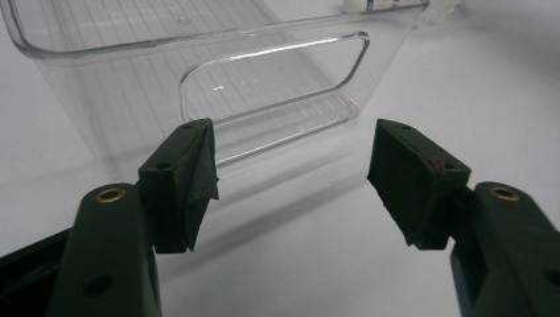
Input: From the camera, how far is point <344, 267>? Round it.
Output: 13 centimeters.
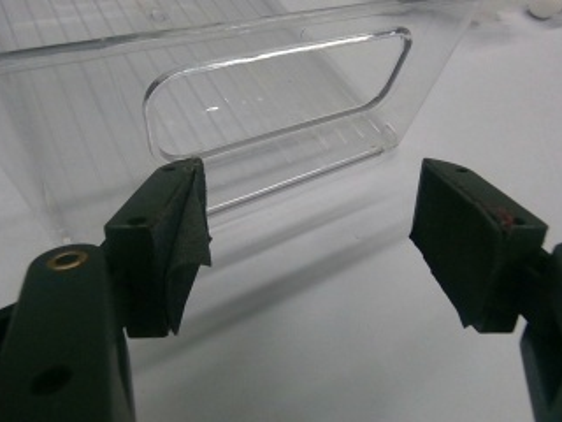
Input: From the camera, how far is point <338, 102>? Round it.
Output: 20 centimeters.
